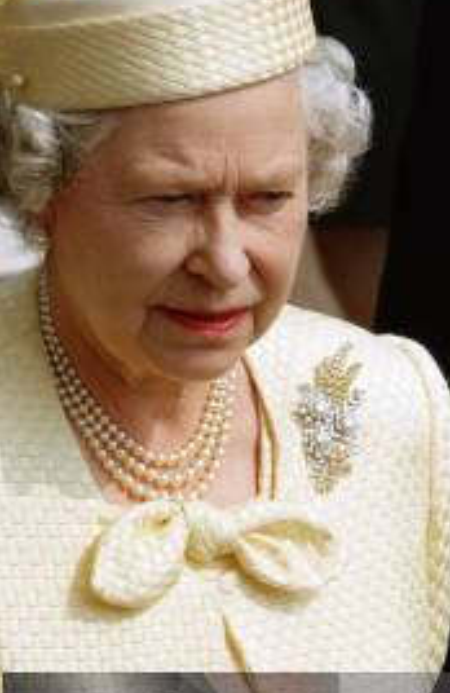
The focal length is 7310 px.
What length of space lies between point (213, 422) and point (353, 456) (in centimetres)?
18

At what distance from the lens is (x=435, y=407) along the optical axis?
694 centimetres

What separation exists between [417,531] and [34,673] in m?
0.69

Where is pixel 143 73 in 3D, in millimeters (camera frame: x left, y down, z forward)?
(69, -229, 6151)

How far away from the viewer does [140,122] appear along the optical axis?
6.22 metres

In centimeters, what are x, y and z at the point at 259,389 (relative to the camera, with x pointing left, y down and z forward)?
(-3, 4, 676)

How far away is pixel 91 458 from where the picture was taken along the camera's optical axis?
6518 millimetres

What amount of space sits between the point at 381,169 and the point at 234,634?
13.7ft

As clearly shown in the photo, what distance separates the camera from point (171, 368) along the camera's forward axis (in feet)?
20.8

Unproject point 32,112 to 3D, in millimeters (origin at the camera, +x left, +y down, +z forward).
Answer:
(165, -200, 6262)

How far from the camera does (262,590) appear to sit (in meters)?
6.50

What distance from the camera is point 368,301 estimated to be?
10710 millimetres

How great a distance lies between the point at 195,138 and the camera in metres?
6.20

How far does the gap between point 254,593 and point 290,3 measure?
544 millimetres

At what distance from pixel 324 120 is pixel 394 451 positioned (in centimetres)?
42

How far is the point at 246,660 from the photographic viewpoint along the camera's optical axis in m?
6.44

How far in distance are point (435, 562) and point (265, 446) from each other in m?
0.28

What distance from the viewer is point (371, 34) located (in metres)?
10.5
